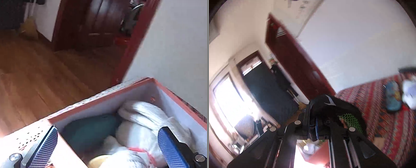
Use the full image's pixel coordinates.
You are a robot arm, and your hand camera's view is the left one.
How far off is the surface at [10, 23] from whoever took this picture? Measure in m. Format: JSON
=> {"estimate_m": 1.497}
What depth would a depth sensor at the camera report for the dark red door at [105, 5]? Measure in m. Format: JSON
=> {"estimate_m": 1.478}
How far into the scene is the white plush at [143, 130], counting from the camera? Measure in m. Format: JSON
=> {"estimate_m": 0.261}
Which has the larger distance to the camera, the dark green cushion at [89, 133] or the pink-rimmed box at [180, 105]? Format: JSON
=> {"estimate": "pink-rimmed box"}
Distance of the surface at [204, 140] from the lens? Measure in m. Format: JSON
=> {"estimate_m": 0.294}
